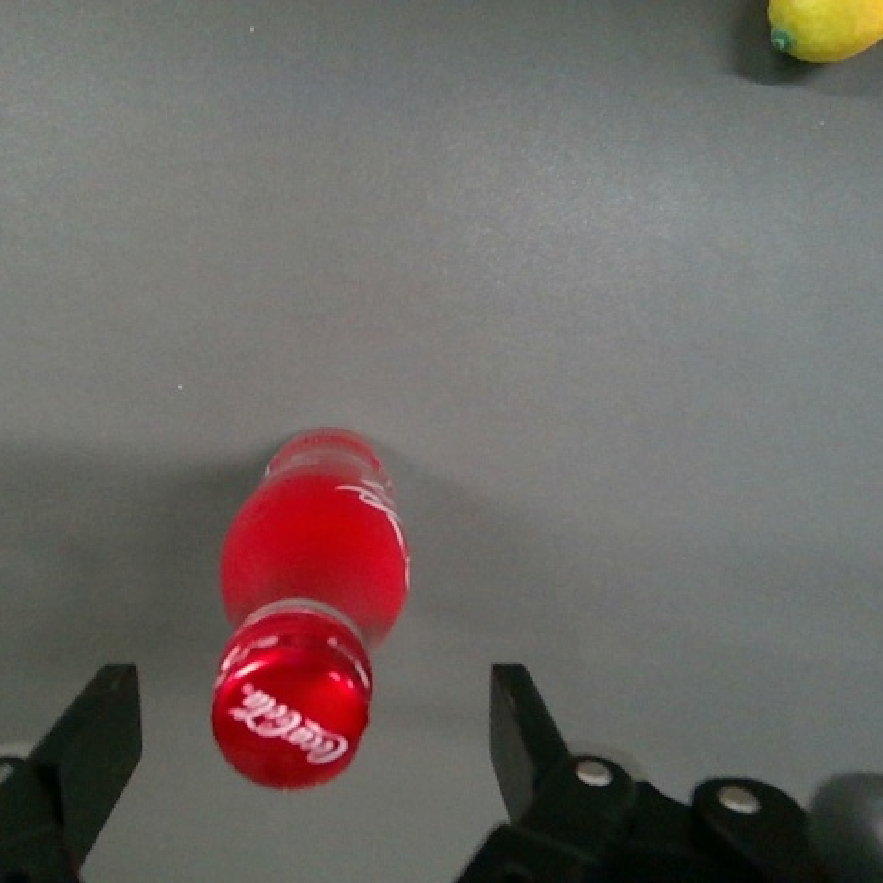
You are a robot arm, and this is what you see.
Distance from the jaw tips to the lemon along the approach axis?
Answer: 0.124 m
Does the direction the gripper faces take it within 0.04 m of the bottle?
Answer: yes
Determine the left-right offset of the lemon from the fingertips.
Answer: right: 0.174 m
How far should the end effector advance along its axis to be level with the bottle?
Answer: 0.007 m
